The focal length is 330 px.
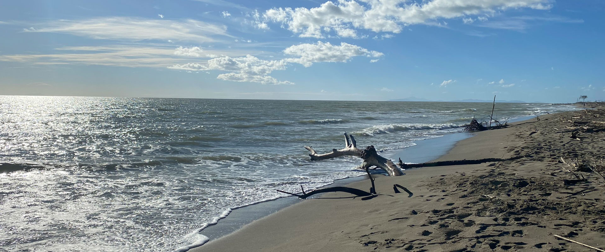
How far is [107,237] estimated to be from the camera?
4.30 m

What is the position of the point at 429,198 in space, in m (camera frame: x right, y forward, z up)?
(1.81, 4.65, -1.03)

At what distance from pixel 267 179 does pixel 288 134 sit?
10.9 metres

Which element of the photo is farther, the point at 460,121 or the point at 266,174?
the point at 460,121

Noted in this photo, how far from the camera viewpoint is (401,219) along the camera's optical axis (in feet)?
12.7

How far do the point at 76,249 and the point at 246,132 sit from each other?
15.8 meters

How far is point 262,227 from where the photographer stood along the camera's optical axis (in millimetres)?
4602

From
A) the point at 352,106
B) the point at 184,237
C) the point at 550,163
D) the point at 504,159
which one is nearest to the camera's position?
the point at 184,237

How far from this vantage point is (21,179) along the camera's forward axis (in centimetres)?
753

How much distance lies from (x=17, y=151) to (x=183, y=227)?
1146 centimetres

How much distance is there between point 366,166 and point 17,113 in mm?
52472

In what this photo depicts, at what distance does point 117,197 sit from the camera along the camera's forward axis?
6.17 metres

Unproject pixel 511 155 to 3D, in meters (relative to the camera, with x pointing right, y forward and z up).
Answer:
(5.26, 8.24, -0.73)

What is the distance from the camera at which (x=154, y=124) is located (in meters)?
25.3

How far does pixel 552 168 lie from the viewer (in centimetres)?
582

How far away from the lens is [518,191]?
172 inches

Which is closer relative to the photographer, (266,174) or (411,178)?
(411,178)

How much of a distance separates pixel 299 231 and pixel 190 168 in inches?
231

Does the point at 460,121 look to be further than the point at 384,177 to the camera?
Yes

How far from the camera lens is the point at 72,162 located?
9805 millimetres

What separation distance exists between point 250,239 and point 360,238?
1.48 m

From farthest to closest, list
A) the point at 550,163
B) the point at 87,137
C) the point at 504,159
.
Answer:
the point at 87,137
the point at 504,159
the point at 550,163

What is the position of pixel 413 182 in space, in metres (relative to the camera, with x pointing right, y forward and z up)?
(2.09, 6.16, -1.06)
